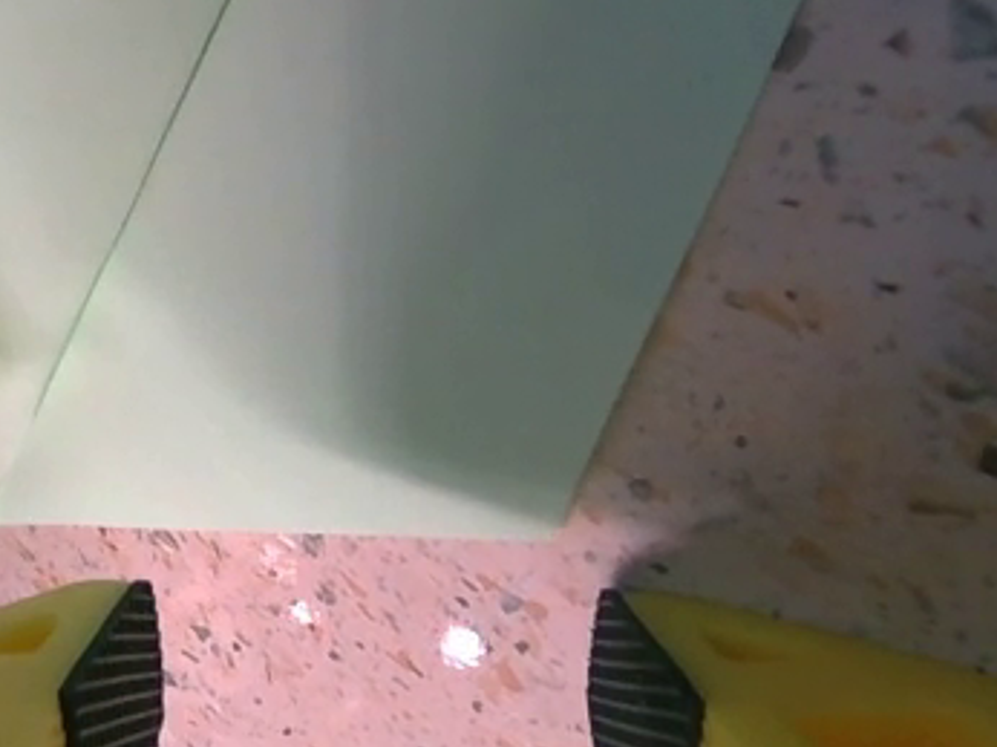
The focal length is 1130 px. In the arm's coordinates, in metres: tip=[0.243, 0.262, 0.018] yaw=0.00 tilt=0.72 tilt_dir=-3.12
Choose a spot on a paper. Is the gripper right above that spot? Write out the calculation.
Paper: pixel (378, 275)
Going straight down, the gripper lands at: (466, 555)
Error right in the picture: about -0.009 m
Error up in the picture: about 0.025 m
Picture right, in the arm's axes = (cos(yaw), sin(yaw)) = (cos(0.00), sin(0.00)) = (1.000, 0.000)
Picture up, in the arm's axes = (-sin(yaw), cos(yaw)) = (0.000, 1.000)
Move = error right * picture right + error up * picture up = -0.009 * (1.000, 0.000) + 0.025 * (0.000, 1.000) = (-0.009, 0.025) m
Target = tip + move = (0.243, 0.262) + (-0.009, 0.025) = (0.234, 0.287) m
Distance to move = sqrt((-0.009)^2 + 0.025^2) = 0.027 m
Lined up (within 0.02 m)? 0.027 >= 0.02, so no
